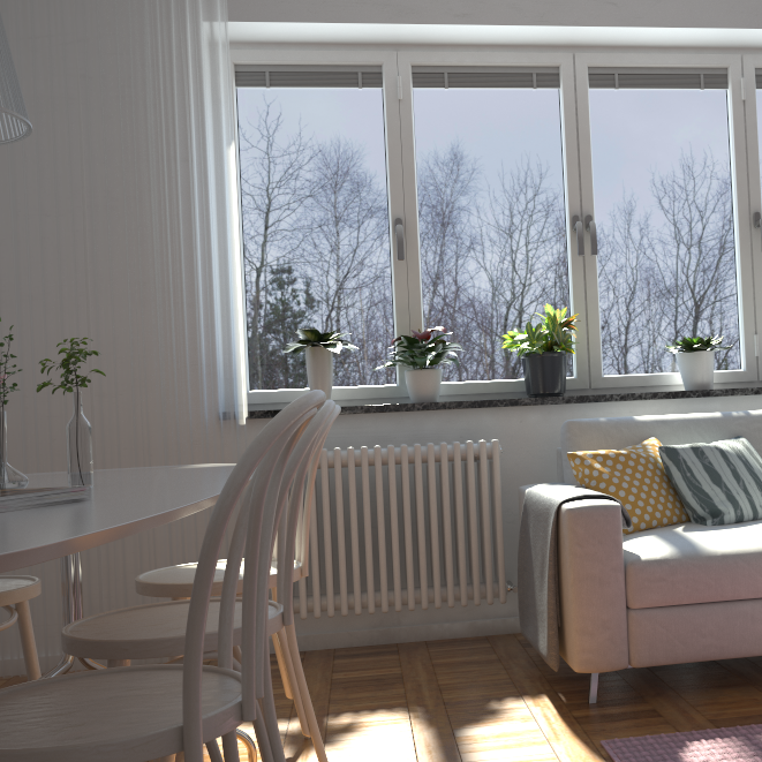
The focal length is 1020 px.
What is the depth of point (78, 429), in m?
1.957
